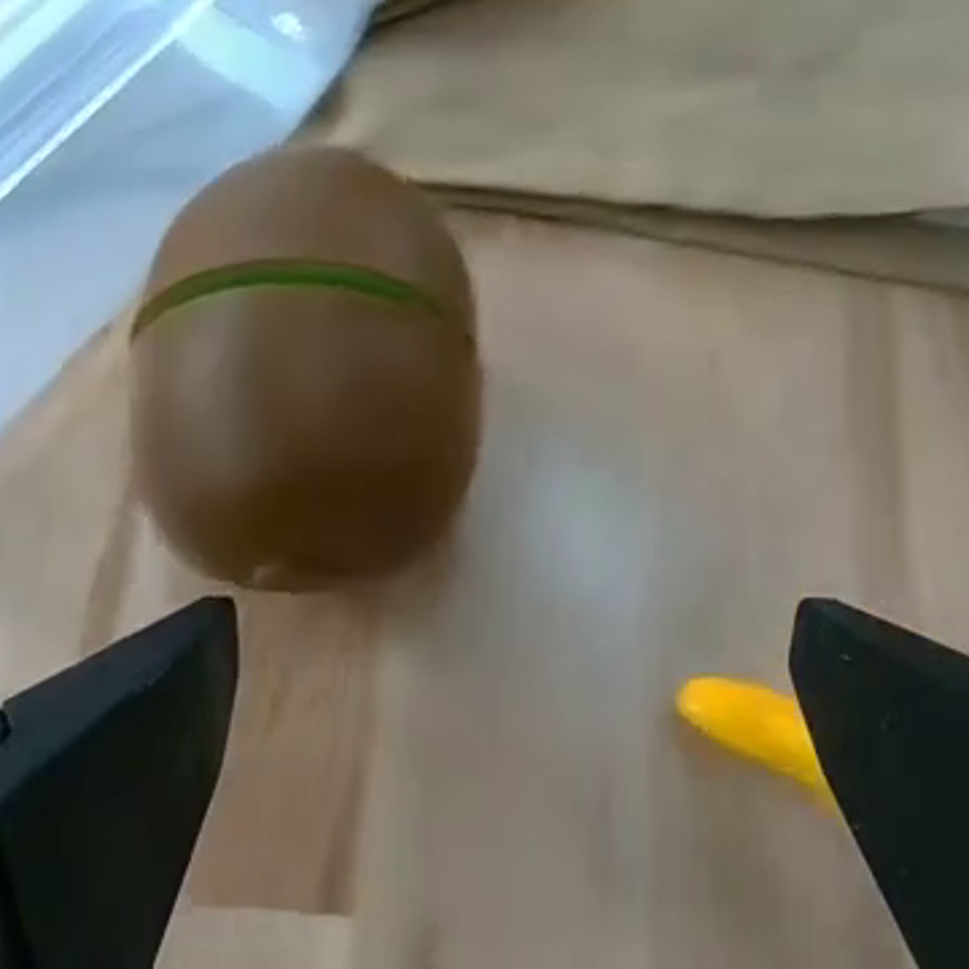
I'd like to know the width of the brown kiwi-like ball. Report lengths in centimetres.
4.3 cm.

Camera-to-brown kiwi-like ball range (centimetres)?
10.2 cm.

